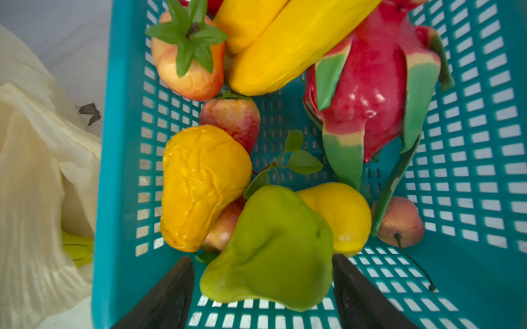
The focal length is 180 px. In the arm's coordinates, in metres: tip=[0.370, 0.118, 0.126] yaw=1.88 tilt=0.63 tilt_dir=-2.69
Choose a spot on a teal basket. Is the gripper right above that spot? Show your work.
Teal basket: at (114, 143)
Spot straight below the gripper: (259, 261)
Offset right in the image ~ -0.087 m
Offset up in the image ~ 0.062 m
Image right, in the arm's axes = (cos(yaw), sin(yaw)) = (cos(1.88), sin(1.88)) = (-0.304, 0.953)
Image up, in the arm's axes = (-sin(yaw), cos(yaw)) = (-0.953, -0.304)
Move = offset right * image right + offset up * image up = -0.087 * (-0.304, 0.953) + 0.062 * (-0.953, -0.304) = (-0.033, -0.102) m
New position = tip + move = (0.370, 0.118) + (-0.033, -0.102) = (0.337, 0.016) m
Length of the move = sqrt((-0.033)**2 + (-0.102)**2) = 0.107 m
Lined up (within 0.02 m)? 0.107 >= 0.02, so no
